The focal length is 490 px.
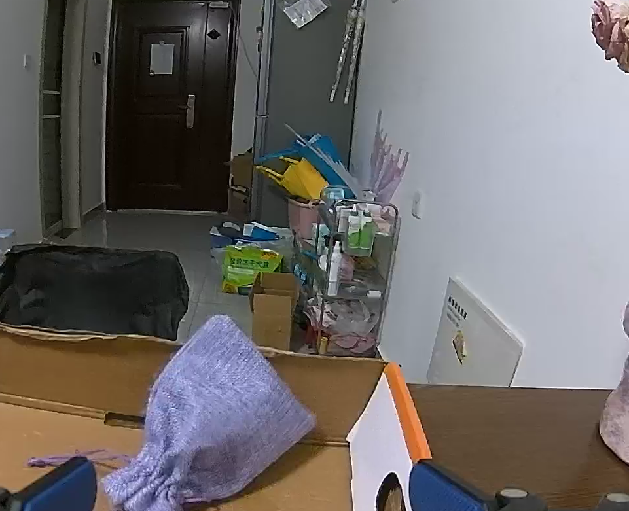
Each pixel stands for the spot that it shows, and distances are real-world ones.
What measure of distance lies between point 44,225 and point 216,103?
189.5 cm

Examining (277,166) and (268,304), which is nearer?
(268,304)

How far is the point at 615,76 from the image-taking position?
26.82 inches

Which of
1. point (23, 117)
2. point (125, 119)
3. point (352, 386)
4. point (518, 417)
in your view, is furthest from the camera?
point (125, 119)

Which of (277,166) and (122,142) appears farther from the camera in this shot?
(122,142)

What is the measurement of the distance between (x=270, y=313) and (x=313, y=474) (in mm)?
1636

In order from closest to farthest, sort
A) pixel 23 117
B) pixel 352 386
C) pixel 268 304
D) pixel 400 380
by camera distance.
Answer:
1. pixel 400 380
2. pixel 352 386
3. pixel 268 304
4. pixel 23 117

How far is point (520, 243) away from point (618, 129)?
1.214ft

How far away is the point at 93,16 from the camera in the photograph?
11.252 ft

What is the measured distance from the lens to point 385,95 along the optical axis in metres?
2.105

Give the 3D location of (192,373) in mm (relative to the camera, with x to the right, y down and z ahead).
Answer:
(-68, 66, 261)

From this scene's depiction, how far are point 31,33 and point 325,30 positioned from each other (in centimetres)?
175.6

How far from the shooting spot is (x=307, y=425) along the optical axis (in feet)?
0.914

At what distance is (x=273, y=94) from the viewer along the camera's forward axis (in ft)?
8.542

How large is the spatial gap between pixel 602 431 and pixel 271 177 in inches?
94.09

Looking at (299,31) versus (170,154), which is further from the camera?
(170,154)

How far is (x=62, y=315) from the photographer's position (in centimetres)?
99.2

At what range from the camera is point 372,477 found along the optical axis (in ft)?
0.815

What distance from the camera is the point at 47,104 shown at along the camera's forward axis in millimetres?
3020

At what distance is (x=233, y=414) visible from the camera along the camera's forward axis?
0.248 metres

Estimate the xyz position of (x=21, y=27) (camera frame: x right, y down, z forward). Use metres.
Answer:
(-1.624, -1.445, 2.268)

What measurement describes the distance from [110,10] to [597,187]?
434.8cm

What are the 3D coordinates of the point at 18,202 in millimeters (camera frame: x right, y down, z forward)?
(-1749, -392, 2549)
